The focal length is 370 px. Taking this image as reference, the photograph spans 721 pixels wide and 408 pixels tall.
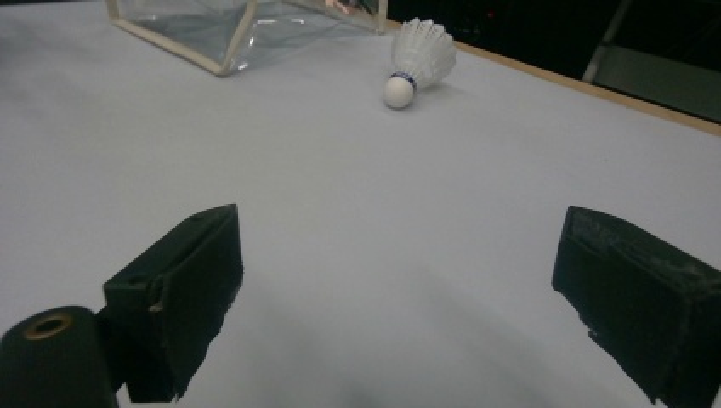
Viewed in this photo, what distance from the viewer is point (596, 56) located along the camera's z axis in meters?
1.49

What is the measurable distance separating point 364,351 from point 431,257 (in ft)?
0.20

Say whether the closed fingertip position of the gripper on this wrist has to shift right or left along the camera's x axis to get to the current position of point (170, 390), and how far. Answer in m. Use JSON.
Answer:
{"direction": "left", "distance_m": 0.041}

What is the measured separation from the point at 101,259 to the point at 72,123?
144 millimetres

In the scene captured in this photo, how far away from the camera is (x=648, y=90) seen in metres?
1.45

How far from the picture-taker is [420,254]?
19.3 cm

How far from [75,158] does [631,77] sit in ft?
6.04

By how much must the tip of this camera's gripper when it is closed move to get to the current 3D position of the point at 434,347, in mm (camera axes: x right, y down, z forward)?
(22, 54, 42)

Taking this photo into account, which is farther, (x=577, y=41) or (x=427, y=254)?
(x=577, y=41)

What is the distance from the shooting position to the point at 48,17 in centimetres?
41.4

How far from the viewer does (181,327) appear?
0.212 ft

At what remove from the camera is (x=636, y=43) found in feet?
4.70

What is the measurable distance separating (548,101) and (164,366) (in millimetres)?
385

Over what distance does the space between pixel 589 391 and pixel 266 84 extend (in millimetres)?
316

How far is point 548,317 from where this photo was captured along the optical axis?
16.9 centimetres

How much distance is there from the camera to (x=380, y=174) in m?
0.24

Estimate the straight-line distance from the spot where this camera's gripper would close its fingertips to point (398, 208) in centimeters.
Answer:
10.7

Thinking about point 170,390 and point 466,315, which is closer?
point 170,390

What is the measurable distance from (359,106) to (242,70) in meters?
0.13

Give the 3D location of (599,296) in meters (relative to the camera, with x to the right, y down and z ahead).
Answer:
(0.050, 0.019, 0.076)

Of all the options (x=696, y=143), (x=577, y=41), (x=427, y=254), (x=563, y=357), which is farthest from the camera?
(x=577, y=41)

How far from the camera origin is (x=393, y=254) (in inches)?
7.53

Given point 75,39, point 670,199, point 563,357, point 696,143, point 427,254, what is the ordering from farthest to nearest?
point 75,39, point 696,143, point 670,199, point 427,254, point 563,357

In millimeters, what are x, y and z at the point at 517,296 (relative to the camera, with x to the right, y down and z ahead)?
(76, 45, 176)

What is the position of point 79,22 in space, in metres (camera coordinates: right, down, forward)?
(-0.313, -0.201, 0.409)

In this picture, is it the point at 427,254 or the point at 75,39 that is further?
the point at 75,39

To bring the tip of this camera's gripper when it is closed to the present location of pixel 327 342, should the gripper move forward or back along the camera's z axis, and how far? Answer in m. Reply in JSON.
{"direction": "forward", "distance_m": 0.041}
